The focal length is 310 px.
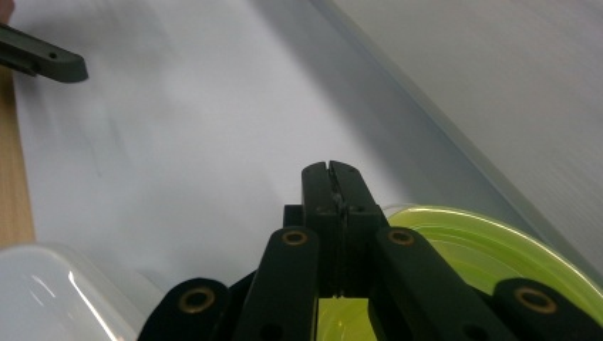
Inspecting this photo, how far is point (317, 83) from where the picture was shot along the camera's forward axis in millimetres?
206

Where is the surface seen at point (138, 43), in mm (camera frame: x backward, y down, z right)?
(-237, -98, -125)

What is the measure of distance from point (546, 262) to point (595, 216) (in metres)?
0.05

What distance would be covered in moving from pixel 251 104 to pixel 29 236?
0.15 meters

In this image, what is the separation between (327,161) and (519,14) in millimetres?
154

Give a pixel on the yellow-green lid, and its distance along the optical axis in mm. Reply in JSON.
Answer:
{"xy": [491, 249], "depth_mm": 128}

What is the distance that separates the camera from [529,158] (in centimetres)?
15.6

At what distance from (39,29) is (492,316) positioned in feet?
1.14

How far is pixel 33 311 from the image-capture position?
0.16m

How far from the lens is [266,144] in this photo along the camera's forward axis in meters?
0.19

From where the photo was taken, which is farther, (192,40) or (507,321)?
(192,40)

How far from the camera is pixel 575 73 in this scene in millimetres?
173

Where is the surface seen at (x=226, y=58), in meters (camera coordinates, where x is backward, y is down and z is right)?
(-0.223, -0.080, -0.053)

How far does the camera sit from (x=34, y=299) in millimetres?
166

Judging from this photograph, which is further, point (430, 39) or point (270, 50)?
point (270, 50)

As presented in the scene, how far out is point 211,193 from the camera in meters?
0.18

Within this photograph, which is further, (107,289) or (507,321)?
(107,289)

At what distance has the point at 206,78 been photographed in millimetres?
217
